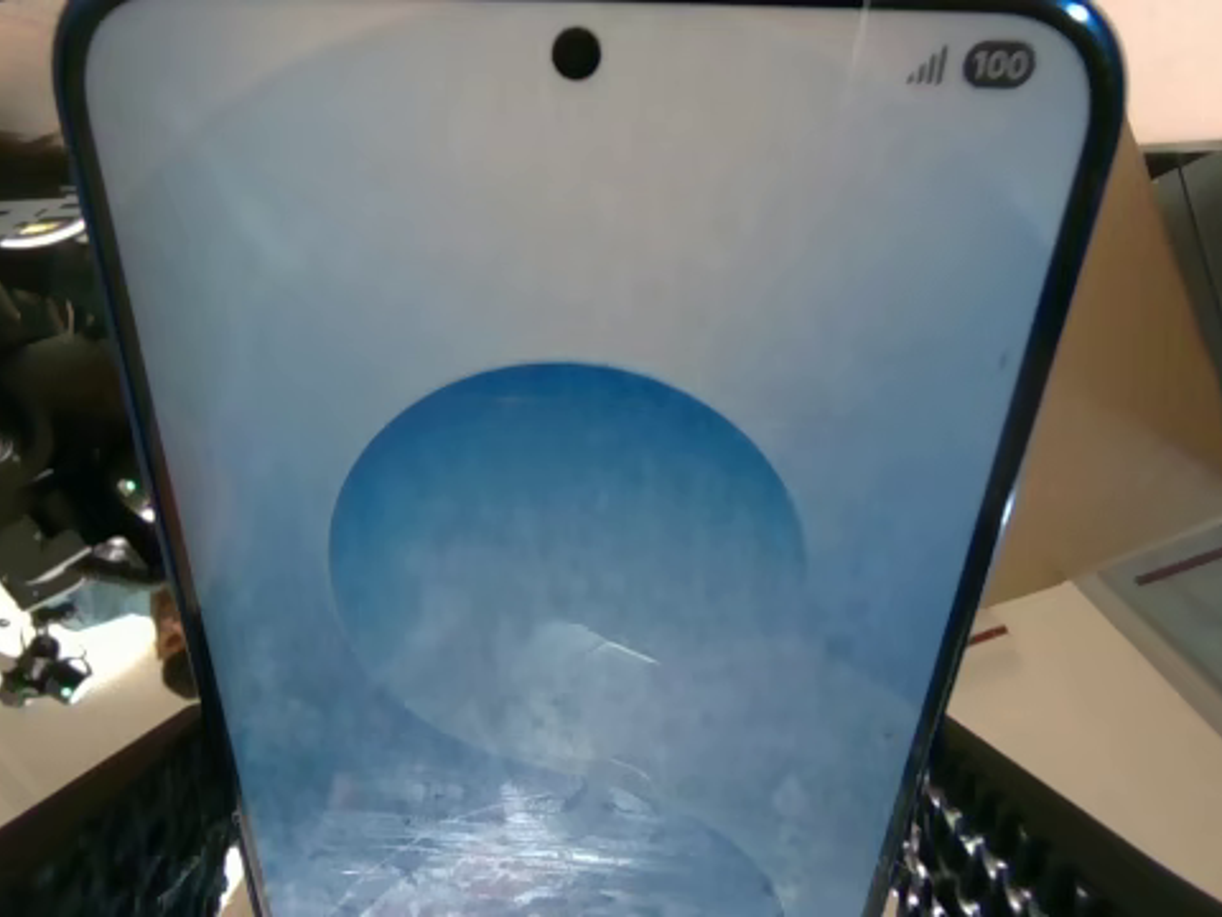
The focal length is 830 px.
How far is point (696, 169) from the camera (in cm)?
6.1
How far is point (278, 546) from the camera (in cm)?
7.5
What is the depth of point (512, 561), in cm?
7.5
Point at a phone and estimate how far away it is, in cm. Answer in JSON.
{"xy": [594, 276], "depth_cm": 6.4}
